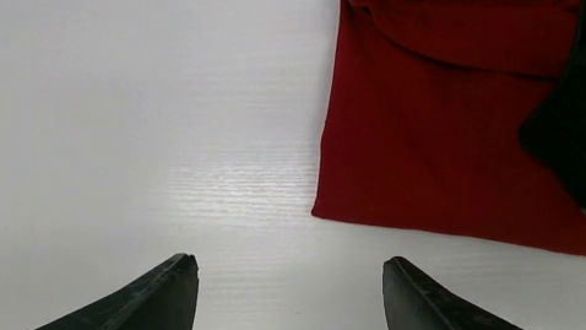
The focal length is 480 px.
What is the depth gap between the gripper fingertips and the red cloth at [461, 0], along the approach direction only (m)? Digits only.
0.186
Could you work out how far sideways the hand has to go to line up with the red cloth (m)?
0.095 to the right
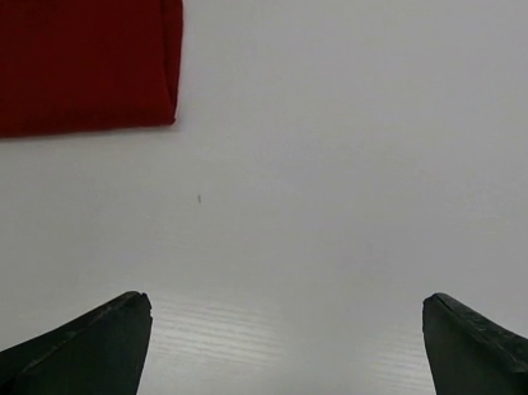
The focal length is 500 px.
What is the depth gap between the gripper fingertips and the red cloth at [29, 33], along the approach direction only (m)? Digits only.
0.276
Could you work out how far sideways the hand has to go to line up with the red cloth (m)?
0.200 to the left
